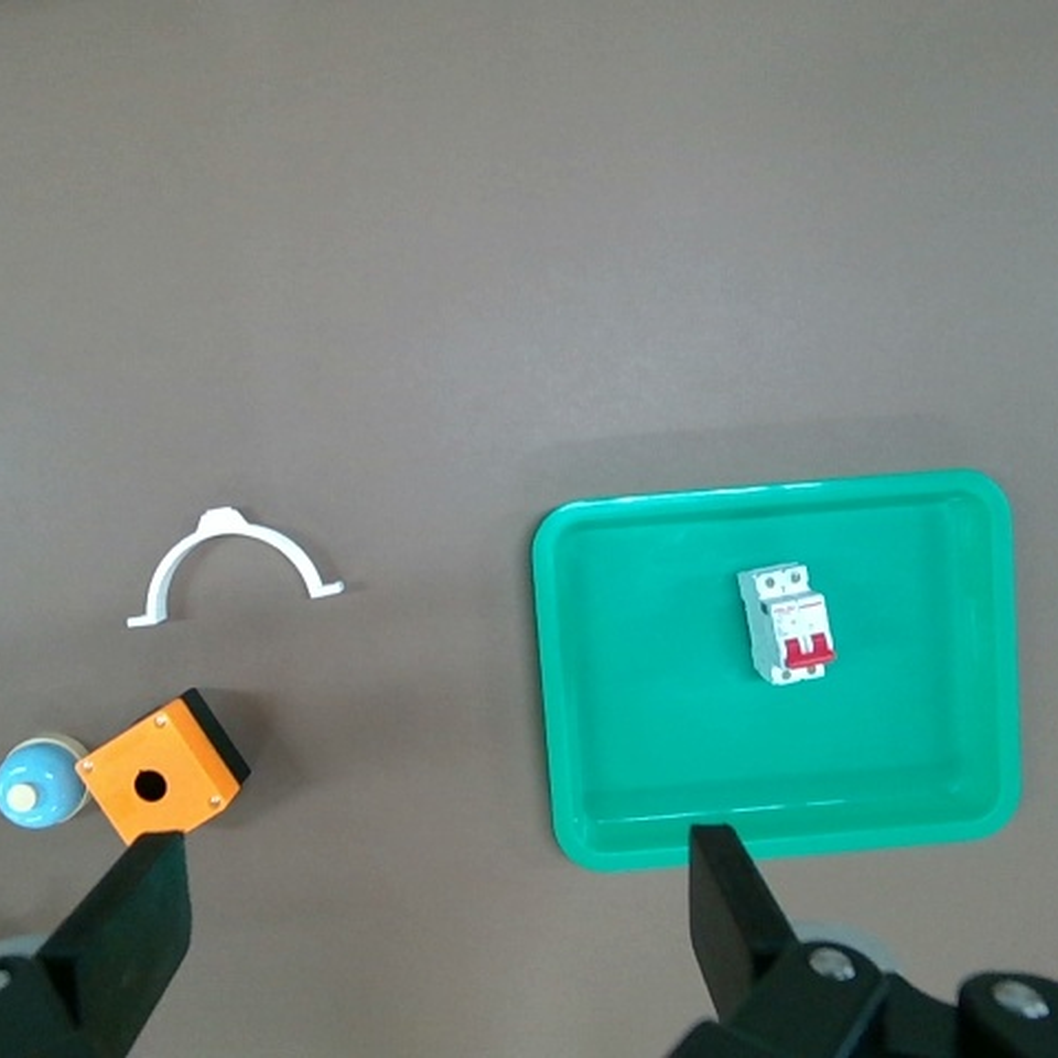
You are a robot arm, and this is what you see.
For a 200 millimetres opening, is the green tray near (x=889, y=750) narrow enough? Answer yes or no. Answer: No
